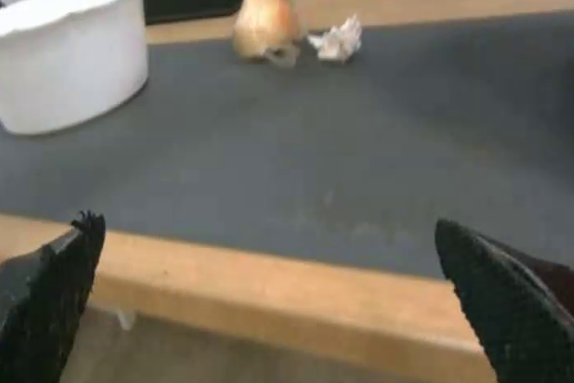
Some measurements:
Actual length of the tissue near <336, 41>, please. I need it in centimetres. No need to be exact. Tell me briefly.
About 5 cm, I think.
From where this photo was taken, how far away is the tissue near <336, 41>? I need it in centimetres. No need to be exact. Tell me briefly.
Its depth is about 44 cm.
